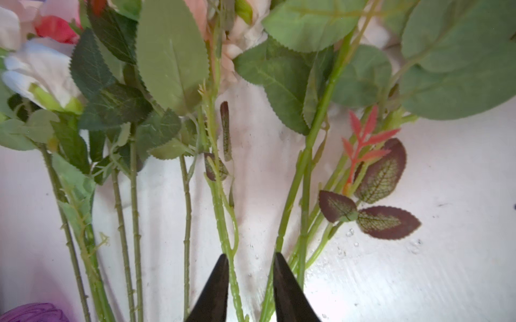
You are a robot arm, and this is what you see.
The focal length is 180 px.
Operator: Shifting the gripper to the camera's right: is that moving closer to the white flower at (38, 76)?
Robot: no
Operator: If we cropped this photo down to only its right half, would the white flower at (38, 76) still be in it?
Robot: no
